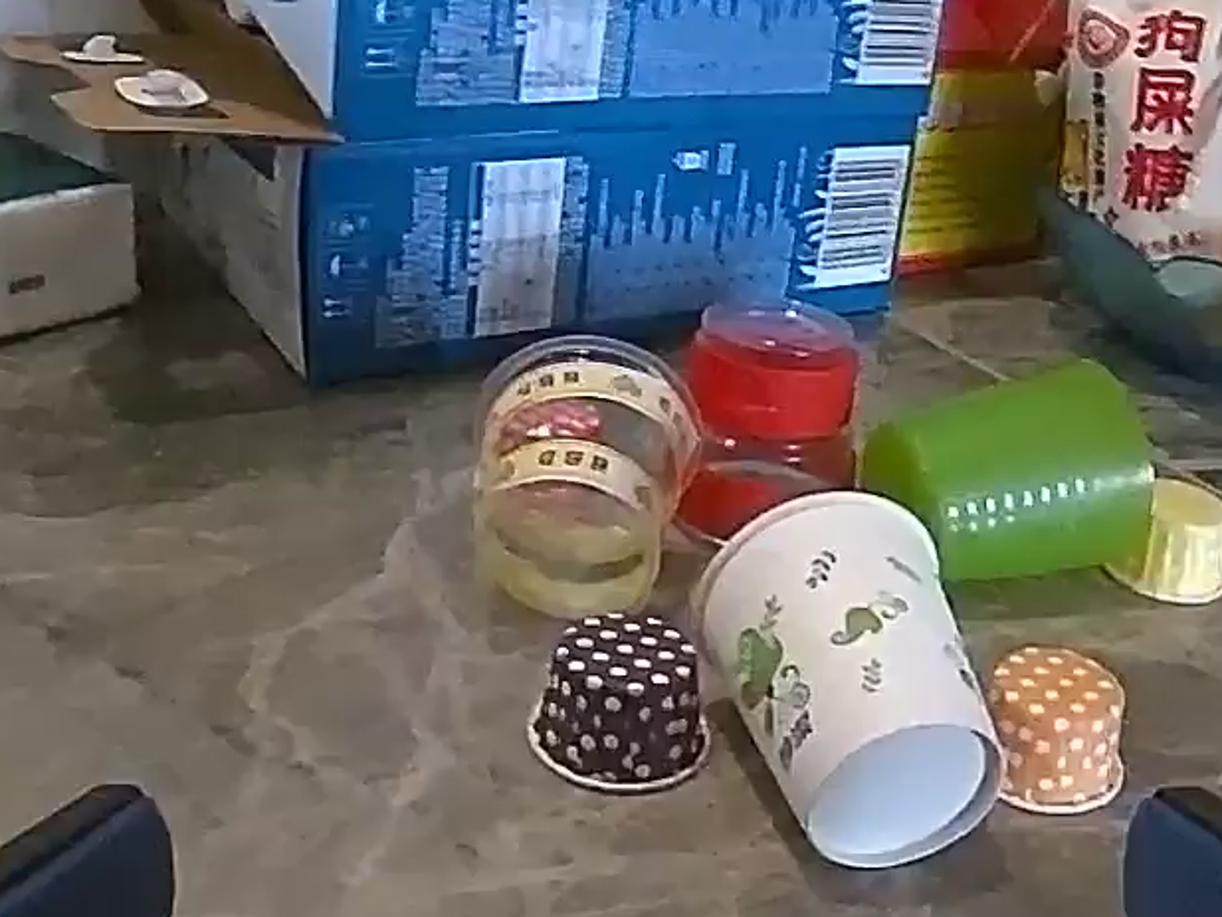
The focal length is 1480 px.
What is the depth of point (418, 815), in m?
0.373
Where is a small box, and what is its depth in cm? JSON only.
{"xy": [2, 232], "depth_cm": 60.0}
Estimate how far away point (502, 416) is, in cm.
46.6
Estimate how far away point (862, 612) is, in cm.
37.1
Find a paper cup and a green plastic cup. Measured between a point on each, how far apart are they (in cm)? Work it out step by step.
Paper cup: pixel (826, 626), depth ≈ 36.8 cm
Green plastic cup: pixel (1024, 474), depth ≈ 47.9 cm
Difference in the image plane ≈ 8.8 cm
Depth difference = 47.9 − 36.8 = 11.1 cm
Straight-line distance = √(difference in the image plane² + depth difference²) = √(8.8² + 11.1²) = 14.2 cm
